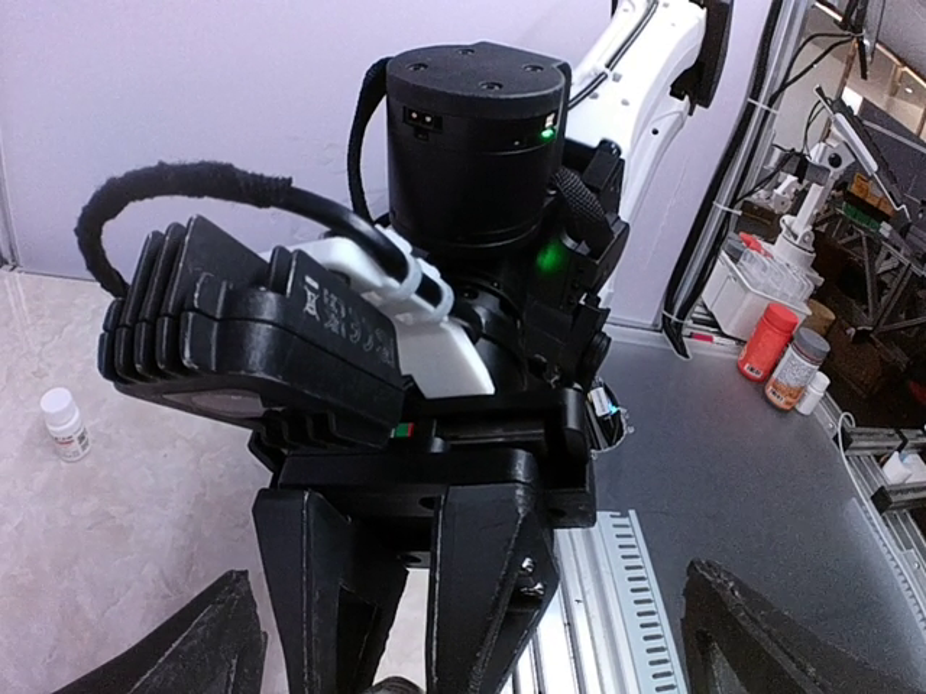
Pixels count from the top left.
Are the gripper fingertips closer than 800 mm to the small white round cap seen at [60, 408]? yes
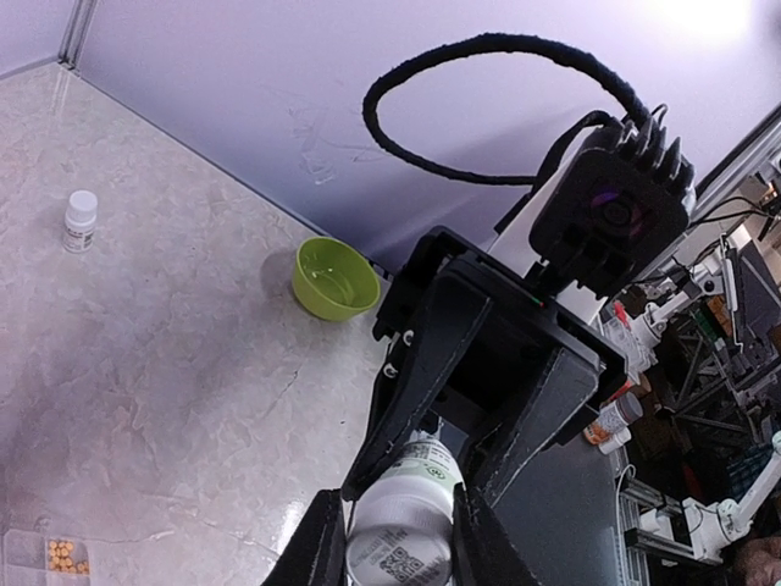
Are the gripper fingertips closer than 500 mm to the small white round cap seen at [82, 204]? yes
